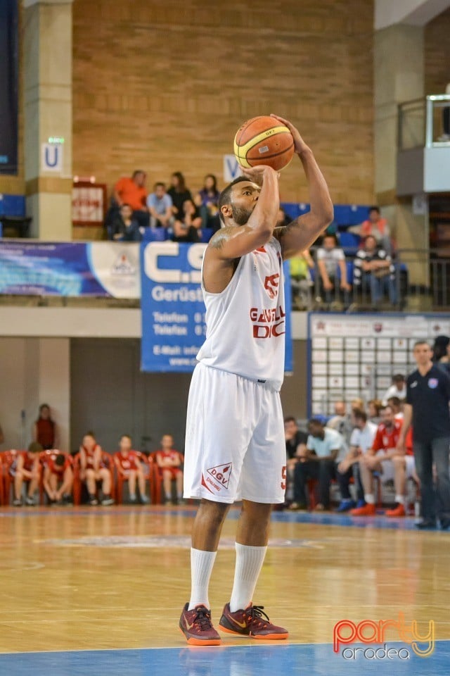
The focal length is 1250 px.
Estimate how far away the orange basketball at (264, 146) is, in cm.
583.2
